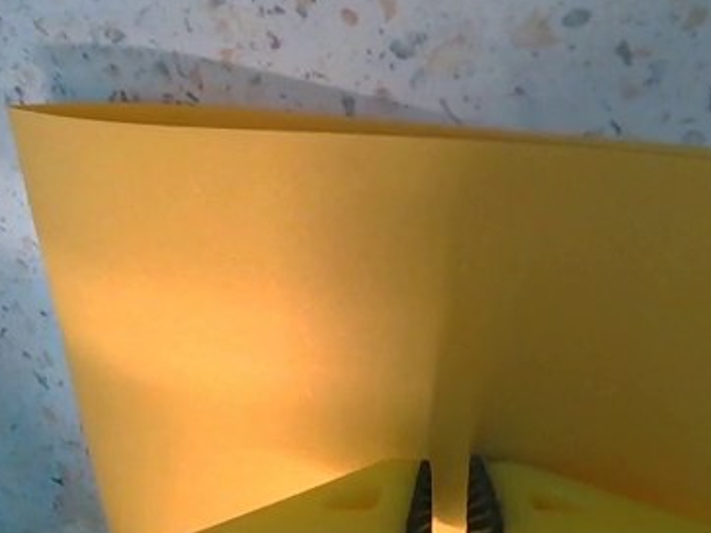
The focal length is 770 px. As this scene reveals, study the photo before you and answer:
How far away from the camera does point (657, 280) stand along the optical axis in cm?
7.0

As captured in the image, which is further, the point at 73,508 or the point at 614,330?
the point at 73,508

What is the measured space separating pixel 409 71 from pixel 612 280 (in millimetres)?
30

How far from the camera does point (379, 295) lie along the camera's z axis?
8.7 centimetres

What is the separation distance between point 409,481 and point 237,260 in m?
0.03

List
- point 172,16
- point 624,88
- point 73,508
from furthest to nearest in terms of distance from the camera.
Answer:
point 73,508 > point 172,16 > point 624,88

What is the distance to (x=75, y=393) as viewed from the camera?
0.13 meters

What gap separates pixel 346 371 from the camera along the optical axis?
9.4 cm

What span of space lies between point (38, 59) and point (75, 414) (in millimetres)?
59

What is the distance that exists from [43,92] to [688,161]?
87 millimetres

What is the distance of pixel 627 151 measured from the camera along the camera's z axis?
0.07m

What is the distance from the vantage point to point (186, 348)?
0.11m

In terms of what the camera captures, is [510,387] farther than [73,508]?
No

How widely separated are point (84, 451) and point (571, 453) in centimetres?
8.7

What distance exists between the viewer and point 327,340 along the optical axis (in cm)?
9.3

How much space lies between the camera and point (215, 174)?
3.61 inches

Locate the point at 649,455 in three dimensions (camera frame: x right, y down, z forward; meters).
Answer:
(0.031, 0.020, 0.078)

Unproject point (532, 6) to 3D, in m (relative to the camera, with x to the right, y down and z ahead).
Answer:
(0.017, -0.025, 0.070)

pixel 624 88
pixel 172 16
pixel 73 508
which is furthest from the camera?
pixel 73 508

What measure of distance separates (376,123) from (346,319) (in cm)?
2.3

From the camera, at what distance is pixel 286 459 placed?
0.10 metres

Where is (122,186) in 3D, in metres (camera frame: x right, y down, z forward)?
(-0.029, -0.010, 0.099)

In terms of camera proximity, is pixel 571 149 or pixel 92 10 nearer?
pixel 571 149
